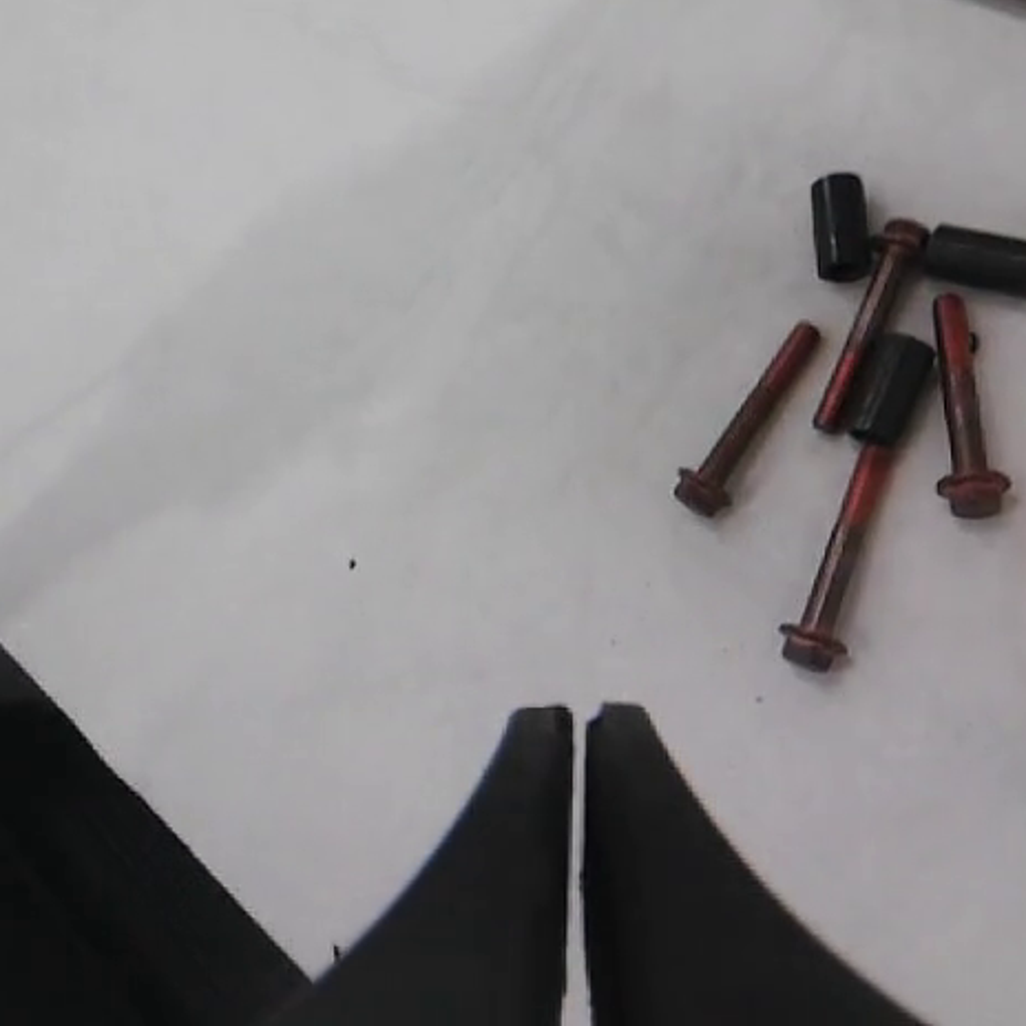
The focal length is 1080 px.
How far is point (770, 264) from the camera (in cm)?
37.9
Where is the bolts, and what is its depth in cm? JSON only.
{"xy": [748, 421], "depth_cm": 35.4}
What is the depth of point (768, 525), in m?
0.349
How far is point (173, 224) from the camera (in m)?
0.512
